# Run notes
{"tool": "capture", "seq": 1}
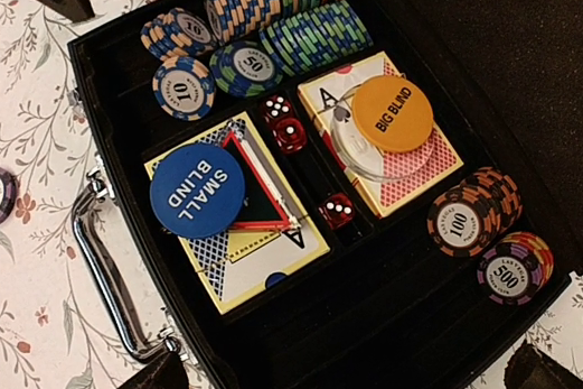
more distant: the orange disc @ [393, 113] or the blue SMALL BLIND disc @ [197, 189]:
the orange disc
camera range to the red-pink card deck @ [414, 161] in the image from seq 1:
21.2 cm
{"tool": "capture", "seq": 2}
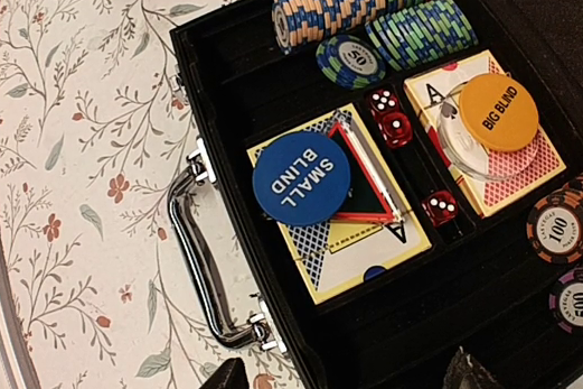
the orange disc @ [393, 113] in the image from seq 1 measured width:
4.9 cm
